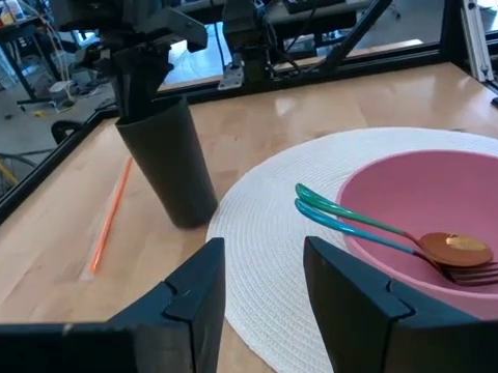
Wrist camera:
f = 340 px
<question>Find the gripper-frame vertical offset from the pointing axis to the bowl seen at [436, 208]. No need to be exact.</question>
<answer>Down by 6cm.</answer>
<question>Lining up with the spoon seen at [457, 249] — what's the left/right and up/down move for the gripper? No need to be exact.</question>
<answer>Right by 17cm, down by 8cm.</answer>
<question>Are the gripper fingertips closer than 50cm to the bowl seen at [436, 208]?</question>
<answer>Yes.</answer>
